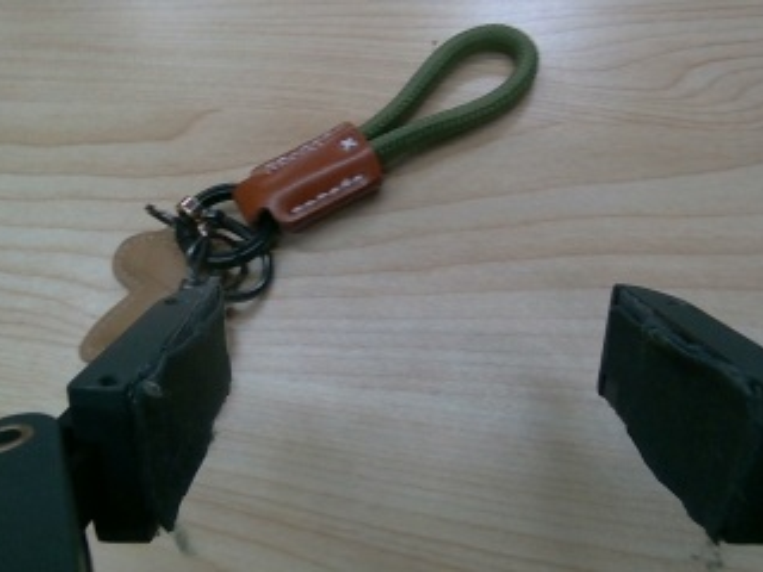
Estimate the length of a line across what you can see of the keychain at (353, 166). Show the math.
Real span ≈ 13.6 cm
Edge pixels: (130, 291), (537, 65)
Span in pixels = √((537 - 130)² + (291 - 65)²) = 466 px
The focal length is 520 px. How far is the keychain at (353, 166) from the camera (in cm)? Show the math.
Distance = focal length · real span / span in pixels = 520 · 13.6 / 466 = 15.2 cm
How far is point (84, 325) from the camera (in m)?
0.141
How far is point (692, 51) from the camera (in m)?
0.161
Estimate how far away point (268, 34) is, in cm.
18.3
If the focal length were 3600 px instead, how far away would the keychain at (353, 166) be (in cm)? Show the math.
Distance = focal length · real span / span in pixels = 3600 · 13.6 / 466 = 105.1 cm
